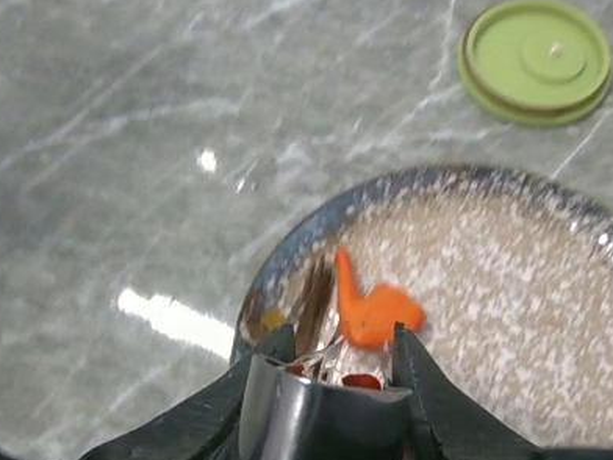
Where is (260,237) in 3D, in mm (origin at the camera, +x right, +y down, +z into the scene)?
(-30, 5, 418)

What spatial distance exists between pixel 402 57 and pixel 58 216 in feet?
0.908

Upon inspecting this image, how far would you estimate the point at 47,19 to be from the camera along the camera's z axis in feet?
1.748

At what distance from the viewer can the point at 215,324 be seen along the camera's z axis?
0.393m

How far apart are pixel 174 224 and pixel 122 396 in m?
0.119

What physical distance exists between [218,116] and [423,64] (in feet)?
0.523

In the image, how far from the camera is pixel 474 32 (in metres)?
0.459

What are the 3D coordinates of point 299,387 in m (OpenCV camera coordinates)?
(-0.001, 0.024, 0.093)

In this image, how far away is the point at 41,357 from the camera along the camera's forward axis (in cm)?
39.7

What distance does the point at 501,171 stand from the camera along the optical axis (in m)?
0.398

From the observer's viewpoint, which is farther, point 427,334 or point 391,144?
point 391,144

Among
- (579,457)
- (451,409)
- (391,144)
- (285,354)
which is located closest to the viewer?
(579,457)

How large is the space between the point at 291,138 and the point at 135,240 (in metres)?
0.130

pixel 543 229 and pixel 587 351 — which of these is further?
pixel 543 229

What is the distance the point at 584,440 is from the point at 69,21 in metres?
0.495

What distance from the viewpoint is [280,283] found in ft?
1.257

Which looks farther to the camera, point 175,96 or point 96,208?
point 175,96

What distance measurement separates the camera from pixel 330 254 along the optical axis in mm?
394

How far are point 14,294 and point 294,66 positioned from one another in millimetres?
256

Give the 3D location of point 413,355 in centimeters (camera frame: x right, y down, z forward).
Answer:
(2.2, 2.5, 12.1)

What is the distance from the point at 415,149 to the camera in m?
0.436

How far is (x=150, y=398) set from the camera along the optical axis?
0.376 m

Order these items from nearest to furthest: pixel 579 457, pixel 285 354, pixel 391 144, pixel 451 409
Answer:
1. pixel 579 457
2. pixel 451 409
3. pixel 285 354
4. pixel 391 144
